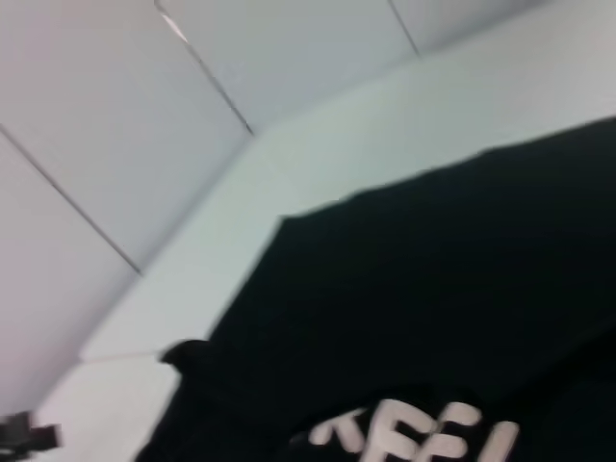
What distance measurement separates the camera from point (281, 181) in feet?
2.881

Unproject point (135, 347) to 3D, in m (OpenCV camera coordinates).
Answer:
(-0.220, 0.143, 0.722)

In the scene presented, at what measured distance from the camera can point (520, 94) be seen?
24.81 inches

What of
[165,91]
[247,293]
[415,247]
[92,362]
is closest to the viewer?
[415,247]

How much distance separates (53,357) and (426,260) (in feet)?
1.893

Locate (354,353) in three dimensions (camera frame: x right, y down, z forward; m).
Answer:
(0.032, 0.095, 0.454)

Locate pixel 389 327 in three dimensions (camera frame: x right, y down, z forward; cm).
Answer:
(5.9, 7.4, 45.3)

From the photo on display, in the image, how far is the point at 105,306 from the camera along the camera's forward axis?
884mm

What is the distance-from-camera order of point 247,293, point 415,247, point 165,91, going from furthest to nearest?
point 165,91, point 247,293, point 415,247

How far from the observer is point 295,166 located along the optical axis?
89.6cm

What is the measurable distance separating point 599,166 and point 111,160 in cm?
72.6

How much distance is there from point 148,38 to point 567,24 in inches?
26.60

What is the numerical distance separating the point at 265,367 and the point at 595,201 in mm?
297

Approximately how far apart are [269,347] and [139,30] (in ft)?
2.314

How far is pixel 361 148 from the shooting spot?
78.7 centimetres

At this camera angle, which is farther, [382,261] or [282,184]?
[282,184]

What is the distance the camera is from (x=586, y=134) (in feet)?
1.642

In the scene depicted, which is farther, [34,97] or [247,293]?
[34,97]

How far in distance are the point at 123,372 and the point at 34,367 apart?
0.617 feet

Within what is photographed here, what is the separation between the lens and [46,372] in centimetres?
80.3

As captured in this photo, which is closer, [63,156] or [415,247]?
[415,247]

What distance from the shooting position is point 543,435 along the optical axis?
1.003ft

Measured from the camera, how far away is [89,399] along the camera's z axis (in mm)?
682
